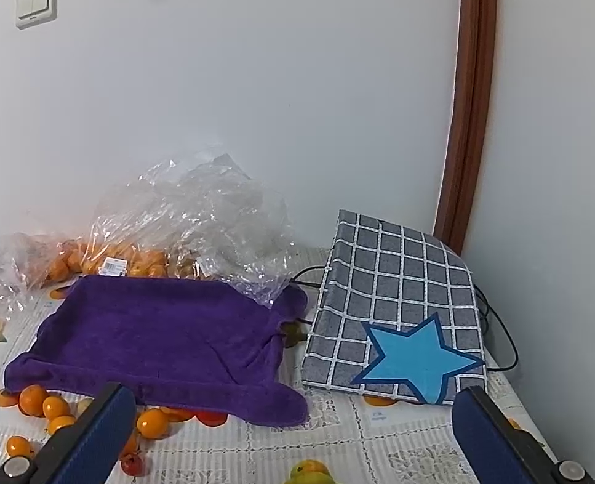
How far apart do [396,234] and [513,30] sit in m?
0.43

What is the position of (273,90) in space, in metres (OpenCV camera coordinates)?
(-0.041, -0.266, 0.628)

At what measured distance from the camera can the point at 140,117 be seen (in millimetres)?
613

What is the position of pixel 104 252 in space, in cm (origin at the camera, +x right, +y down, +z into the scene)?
(-34.7, 1.3, 62.3)

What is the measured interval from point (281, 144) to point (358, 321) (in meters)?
0.35

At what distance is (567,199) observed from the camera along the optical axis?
1.449 ft

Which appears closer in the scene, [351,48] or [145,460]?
[145,460]

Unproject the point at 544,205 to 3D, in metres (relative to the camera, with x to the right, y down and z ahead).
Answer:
(0.380, -0.065, 0.493)

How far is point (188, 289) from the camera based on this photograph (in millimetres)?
561

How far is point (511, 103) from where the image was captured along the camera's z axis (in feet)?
1.79

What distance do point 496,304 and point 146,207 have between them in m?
0.66

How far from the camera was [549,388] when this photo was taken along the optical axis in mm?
459

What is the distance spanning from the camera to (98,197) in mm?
664

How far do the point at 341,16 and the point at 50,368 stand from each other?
2.296ft

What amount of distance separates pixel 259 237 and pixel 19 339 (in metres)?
0.42

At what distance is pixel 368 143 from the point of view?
0.69 metres

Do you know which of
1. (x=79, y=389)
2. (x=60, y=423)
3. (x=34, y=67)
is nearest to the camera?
(x=60, y=423)

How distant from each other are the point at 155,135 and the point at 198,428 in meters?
0.50

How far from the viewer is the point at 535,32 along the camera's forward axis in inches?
17.62

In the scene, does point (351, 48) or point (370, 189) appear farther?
point (370, 189)

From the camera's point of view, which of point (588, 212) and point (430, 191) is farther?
point (430, 191)

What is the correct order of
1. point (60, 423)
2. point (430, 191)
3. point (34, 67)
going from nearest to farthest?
1. point (60, 423)
2. point (34, 67)
3. point (430, 191)

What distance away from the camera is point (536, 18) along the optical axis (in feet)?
1.43
